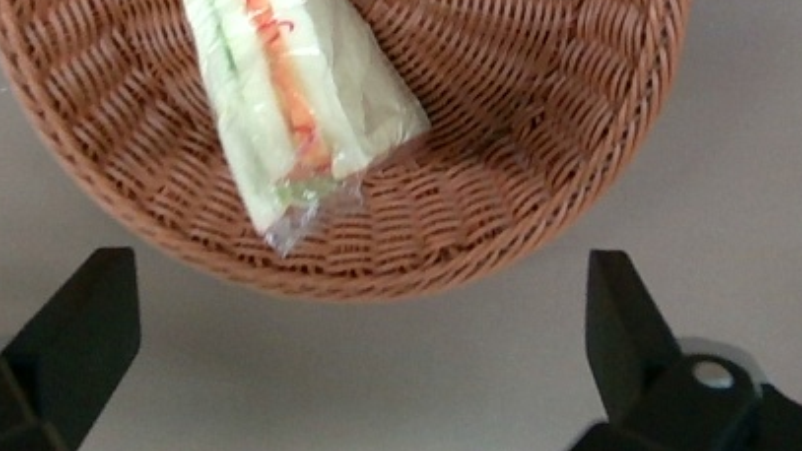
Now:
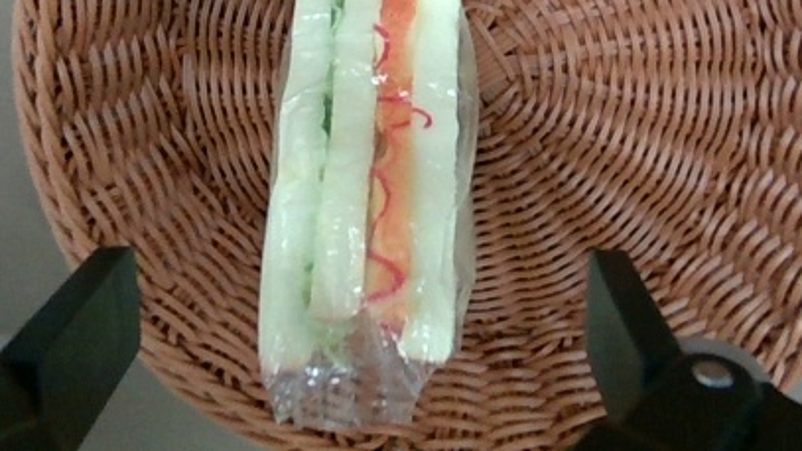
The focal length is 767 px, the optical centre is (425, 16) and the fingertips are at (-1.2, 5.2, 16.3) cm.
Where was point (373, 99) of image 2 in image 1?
[253, 32]
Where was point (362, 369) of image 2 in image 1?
[320, 201]
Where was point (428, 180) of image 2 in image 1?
[303, 64]
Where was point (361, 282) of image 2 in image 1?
[291, 149]
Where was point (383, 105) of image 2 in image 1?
[260, 32]
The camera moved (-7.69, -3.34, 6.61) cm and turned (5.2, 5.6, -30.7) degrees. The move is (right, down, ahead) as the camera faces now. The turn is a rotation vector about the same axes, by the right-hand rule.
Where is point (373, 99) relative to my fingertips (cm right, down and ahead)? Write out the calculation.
Match in image 1: (253, 32)
Lens distortion: small
With the camera's turn undone = (253, 32) rotated by (-5.2, -5.6, 30.7) degrees = (174, -13)
Shift in x = 174 - 373 = -199 px
Pixels from centre = 174 - 425 = -251 px
Depth = (focal length · move right - pixels from centre · move ahead) / shift = (767 · (-7.69) - (-251) · 6.61) / (-199) = (-5898.23 - (-1659.11)) / (-199) = -4239.12 / (-199) = 21.3 cm
Right of the camera = (x - centre x) · depth / focal length = (373 - 425) · 21.3 / 767 = -1.4 cm
Down from the camera = (y - centre y) · depth / focal length = (99 - 16) · 21.3 / 767 = 2.3 cm
From the fingertips = (right, down, depth) - fingertips = (-1.4, 2.3, 21.3) - (-1.2, 5.2, 16.3) = (-0.2, -2.9, 5.0) cm
Between the fingers? no
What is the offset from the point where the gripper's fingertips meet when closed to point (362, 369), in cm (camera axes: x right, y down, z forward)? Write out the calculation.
Match in image 1: (320, 201)
Lens distortion: small
With the camera's turn undone = (320, 201) rotated by (-5.2, -5.6, 30.7) degrees = (140, 174)
Shift in x = 140 - 362 = -222 px
Pixels from centre = 140 - 425 = -285 px
Depth = (focal length · move right - pixels from centre · move ahead) / shift = (767 · (-7.69) - (-285) · 6.61) / (-222) = (-5898.23 - (-1883.85)) / (-222) = -4014.38 / (-222) = 18.1 cm
Right of the camera = (x - centre x) · depth / focal length = (362 - 425) · 18.1 / 767 = -1.5 cm
Down from the camera = (y - centre y) · depth / focal length = (369 - 16) · 18.1 / 767 = 8.3 cm
From the fingertips = (right, down, depth) - fingertips = (-1.5, 8.3, 18.1) - (-1.2, 5.2, 16.3) = (-0.3, 3.1, 1.8) cm
Between the fingers? no
